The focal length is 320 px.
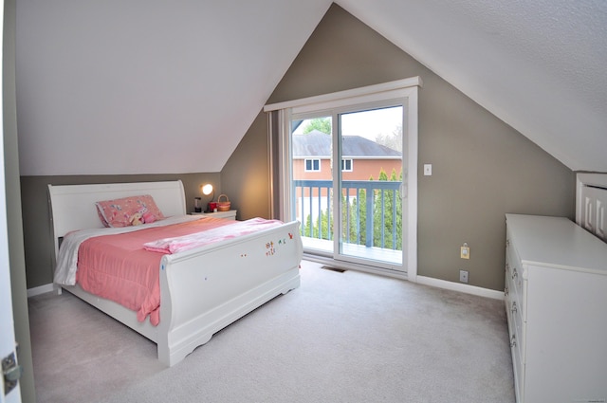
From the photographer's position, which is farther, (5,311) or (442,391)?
(442,391)

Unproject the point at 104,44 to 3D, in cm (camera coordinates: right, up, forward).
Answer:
(-155, 123, 246)

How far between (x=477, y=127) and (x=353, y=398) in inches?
97.1

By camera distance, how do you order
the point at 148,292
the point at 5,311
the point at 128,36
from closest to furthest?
1. the point at 5,311
2. the point at 148,292
3. the point at 128,36

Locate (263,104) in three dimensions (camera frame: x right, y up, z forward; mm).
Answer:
(-562, 1348, 4402)

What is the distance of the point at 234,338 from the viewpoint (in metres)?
2.26

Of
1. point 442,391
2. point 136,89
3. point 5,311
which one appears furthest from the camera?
point 136,89

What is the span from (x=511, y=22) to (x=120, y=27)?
2614 mm

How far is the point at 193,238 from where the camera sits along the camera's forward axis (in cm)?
252

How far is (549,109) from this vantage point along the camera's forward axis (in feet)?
5.43

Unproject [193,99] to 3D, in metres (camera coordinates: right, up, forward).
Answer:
(-1.22, 1.13, 3.49)

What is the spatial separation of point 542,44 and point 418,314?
6.95ft

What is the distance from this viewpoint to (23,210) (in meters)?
3.04

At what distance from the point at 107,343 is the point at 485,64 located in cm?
302

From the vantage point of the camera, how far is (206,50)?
122 inches

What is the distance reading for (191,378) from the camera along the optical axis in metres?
1.85

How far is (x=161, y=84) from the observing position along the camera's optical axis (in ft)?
10.2

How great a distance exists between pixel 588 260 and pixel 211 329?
7.15 ft

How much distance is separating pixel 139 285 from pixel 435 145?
2.83 metres

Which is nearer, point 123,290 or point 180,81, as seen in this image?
point 123,290

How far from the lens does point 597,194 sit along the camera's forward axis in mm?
1976

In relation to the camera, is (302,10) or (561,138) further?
(302,10)

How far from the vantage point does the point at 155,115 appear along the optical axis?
335 centimetres
